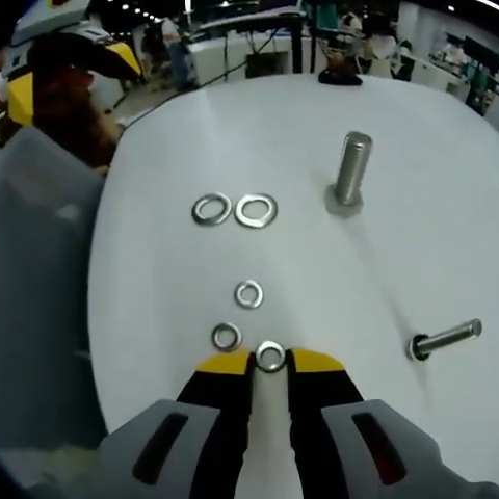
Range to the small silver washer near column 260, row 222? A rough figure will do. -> Depth: 7 inches.
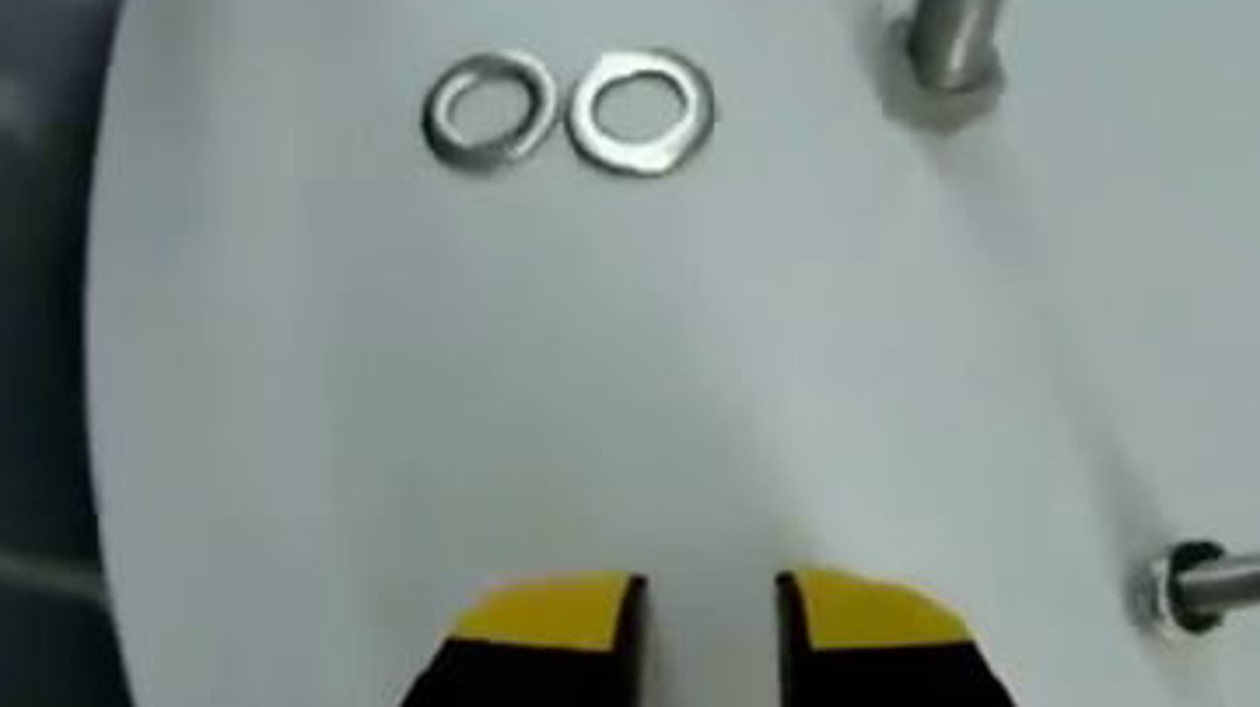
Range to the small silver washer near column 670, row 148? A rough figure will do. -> Depth: 7 inches.
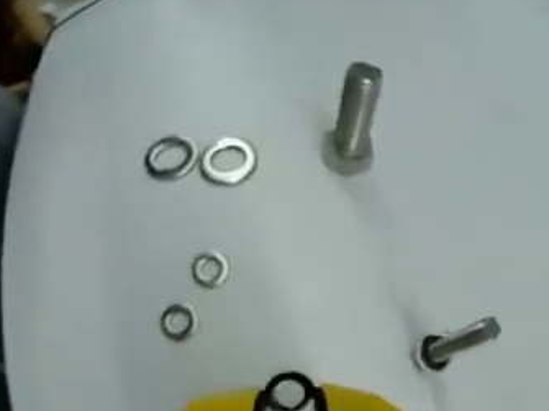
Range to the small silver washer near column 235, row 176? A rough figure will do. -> Depth: 8 inches.
